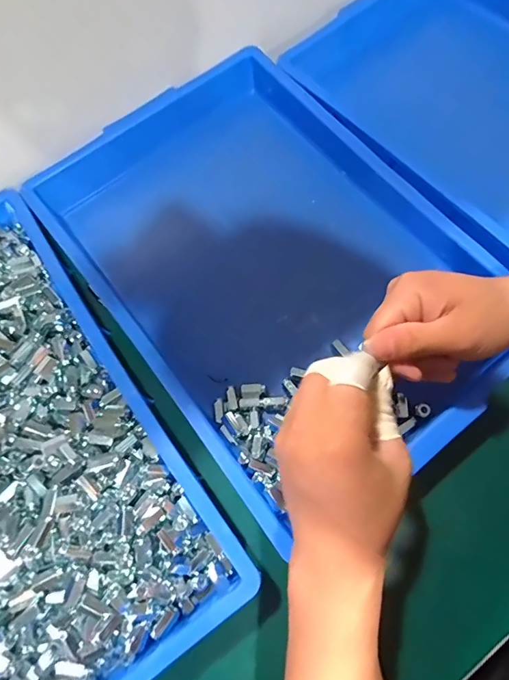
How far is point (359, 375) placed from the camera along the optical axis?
22.6cm

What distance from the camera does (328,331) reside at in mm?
380

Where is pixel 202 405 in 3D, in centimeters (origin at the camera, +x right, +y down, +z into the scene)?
(-4.4, 5.7, 35.8)

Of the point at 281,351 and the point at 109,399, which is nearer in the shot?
the point at 109,399

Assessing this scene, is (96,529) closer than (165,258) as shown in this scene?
Yes

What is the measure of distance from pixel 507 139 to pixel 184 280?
51.8 cm

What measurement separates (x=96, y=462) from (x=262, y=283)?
0.221 m

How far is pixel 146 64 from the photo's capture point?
0.429 m

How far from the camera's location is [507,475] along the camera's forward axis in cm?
34.4

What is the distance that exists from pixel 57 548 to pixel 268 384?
0.654 ft

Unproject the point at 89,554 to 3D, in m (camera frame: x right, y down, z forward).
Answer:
(-0.119, 0.155, 0.302)

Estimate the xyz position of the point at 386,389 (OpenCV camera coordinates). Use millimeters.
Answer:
(86, 32, 263)

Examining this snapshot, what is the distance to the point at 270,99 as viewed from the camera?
18.26 inches

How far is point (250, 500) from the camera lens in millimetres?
301

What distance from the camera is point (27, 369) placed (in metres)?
0.348

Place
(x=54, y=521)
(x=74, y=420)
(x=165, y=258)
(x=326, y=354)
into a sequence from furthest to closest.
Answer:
(x=165, y=258) → (x=326, y=354) → (x=74, y=420) → (x=54, y=521)

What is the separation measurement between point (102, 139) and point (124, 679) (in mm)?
464

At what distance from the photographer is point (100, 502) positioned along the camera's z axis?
1.016 ft

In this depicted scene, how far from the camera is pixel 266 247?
0.427m

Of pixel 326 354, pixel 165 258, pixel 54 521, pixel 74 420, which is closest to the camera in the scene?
pixel 54 521

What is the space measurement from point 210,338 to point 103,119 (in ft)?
0.846

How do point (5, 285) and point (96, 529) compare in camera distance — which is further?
point (5, 285)

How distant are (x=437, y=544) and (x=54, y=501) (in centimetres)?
30.6
